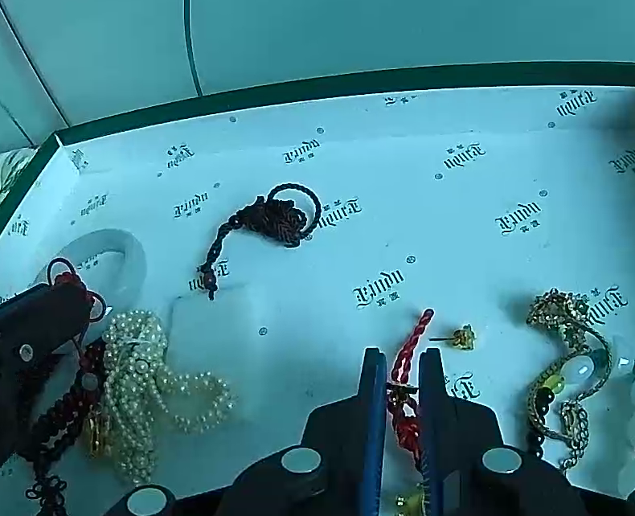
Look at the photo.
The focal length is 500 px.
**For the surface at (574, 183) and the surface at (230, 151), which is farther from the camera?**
the surface at (230, 151)

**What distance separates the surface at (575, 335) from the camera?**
roughly 13.4 centimeters

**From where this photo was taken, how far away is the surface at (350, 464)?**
roughly 8.4 centimeters

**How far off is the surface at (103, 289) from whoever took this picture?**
roughly 21.7 centimeters

